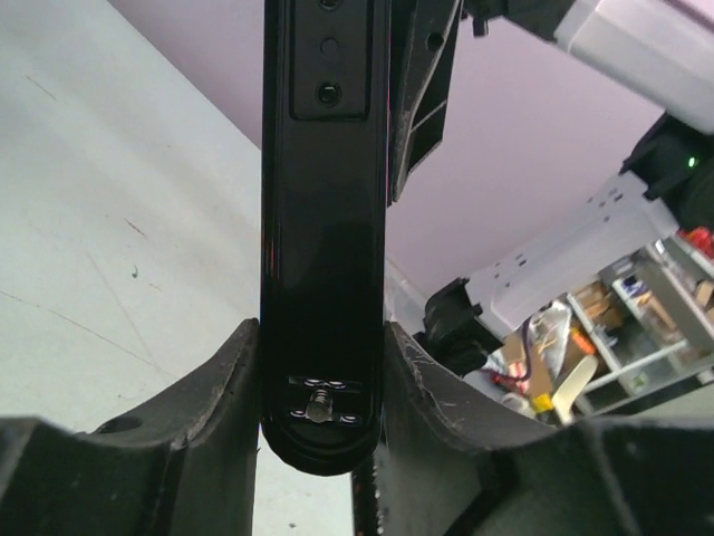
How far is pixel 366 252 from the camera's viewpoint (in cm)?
12.4

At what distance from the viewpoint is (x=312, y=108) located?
12.1cm

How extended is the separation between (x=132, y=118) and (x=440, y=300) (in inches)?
14.94

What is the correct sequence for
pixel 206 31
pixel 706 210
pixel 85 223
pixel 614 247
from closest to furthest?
pixel 85 223 → pixel 706 210 → pixel 614 247 → pixel 206 31

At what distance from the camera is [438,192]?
806mm

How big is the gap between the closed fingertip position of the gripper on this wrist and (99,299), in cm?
23.0

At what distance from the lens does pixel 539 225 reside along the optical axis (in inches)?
33.29

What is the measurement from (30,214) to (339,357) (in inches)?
11.05

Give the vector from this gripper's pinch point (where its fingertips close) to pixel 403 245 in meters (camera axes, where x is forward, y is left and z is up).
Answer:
(0.718, -0.092, 0.059)

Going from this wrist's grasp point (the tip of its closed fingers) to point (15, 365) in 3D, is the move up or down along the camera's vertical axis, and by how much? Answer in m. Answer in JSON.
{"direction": "down", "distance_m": 0.034}

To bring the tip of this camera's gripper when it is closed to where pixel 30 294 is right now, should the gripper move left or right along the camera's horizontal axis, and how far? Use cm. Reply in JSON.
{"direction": "left", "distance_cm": 18.3}

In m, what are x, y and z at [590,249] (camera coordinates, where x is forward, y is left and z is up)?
(0.473, -0.224, 0.018)

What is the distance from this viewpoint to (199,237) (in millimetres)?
443

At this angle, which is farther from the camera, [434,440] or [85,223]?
[85,223]

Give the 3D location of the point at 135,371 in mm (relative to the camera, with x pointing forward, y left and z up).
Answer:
(304, 145, -67)

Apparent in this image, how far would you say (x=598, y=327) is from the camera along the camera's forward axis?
353.1cm

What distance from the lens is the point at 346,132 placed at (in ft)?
0.400

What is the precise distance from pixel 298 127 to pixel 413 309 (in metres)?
0.732

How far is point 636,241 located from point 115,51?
22.20 inches

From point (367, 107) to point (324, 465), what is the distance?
0.306 feet

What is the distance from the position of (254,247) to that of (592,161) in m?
0.562

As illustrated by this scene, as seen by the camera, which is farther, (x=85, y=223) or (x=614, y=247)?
(x=614, y=247)

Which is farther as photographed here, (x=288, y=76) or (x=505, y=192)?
(x=505, y=192)

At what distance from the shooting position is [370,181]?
12.3 cm

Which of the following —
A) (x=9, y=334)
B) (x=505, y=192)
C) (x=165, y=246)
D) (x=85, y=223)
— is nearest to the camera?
(x=9, y=334)

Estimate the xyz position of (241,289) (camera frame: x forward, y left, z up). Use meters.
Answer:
(0.452, 0.111, -0.021)

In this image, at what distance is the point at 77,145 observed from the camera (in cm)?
37.5
